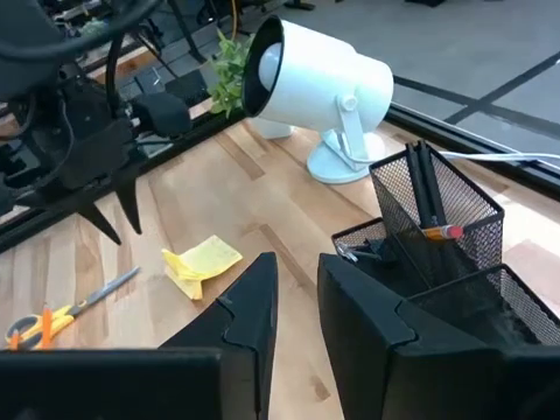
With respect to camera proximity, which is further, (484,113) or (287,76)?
(484,113)

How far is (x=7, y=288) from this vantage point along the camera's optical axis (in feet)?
1.814

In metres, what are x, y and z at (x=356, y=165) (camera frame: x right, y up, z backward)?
(0.092, 0.054, -0.462)

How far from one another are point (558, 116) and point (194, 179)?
176.9cm

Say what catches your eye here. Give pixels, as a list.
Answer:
- black mesh organizer [439, 251]

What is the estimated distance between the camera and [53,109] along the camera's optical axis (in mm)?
261

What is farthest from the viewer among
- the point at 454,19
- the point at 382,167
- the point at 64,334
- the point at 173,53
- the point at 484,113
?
the point at 173,53

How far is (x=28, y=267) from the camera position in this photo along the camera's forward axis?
579mm

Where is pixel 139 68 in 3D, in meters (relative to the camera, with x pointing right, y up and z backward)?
(-0.584, 0.588, -1.546)

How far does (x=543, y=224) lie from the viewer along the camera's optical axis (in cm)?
34.5

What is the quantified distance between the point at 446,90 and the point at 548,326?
7.053ft

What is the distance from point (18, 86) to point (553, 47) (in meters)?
2.634

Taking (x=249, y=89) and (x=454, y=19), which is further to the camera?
(x=454, y=19)

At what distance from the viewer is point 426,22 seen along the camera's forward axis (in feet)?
9.589

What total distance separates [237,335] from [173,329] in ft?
1.198

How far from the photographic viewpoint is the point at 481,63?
222.0 centimetres

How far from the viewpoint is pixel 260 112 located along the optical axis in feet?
1.317

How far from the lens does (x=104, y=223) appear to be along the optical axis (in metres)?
0.333
